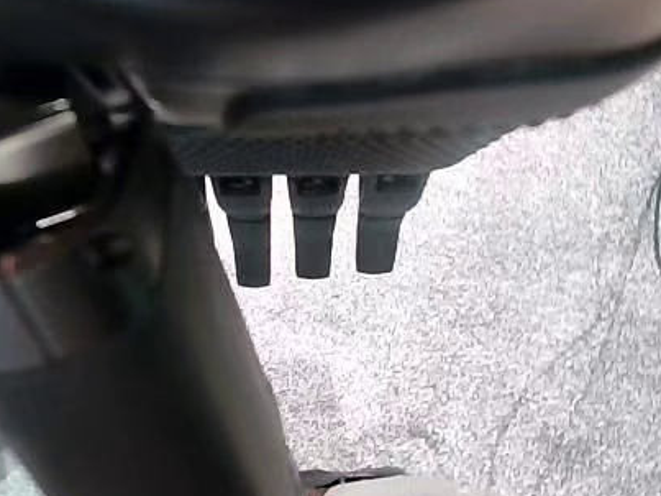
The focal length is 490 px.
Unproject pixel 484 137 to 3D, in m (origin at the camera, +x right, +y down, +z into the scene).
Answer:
(0.022, -0.016, 0.079)

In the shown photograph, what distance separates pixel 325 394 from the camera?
60.9 cm

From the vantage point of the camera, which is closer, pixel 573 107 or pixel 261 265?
pixel 573 107

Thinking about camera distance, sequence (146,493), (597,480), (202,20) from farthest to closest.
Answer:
(597,480)
(146,493)
(202,20)

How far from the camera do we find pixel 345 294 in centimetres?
65.9

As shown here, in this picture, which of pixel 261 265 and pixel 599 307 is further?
pixel 599 307

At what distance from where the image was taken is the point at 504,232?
0.694m

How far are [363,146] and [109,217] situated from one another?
43mm

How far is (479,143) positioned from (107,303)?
0.198ft

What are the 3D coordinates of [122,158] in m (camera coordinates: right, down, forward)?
(-0.028, -0.012, 0.065)

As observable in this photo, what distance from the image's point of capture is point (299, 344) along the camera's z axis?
633 mm

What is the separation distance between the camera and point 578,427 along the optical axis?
1.980ft

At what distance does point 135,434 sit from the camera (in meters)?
0.071

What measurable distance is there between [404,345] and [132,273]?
0.594 m

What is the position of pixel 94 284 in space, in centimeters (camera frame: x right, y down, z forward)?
(-3.1, 0.5, 6.2)

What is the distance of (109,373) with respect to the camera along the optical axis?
0.216 ft

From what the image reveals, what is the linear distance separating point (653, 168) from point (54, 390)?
81.7cm

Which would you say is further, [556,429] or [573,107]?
[556,429]

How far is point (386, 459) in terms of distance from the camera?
1.914 feet

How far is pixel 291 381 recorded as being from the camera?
61.5 centimetres

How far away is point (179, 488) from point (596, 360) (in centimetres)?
66.2

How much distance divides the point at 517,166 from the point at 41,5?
73.9cm

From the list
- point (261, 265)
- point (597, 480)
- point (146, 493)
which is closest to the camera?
point (146, 493)
